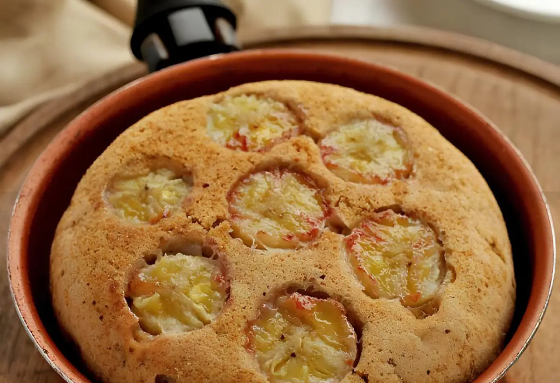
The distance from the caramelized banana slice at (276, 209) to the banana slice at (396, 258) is 42 millimetres.
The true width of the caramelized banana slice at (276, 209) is 31 millimetres.
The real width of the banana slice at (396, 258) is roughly 33 millimetres.
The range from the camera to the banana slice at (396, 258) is 287 millimetres.
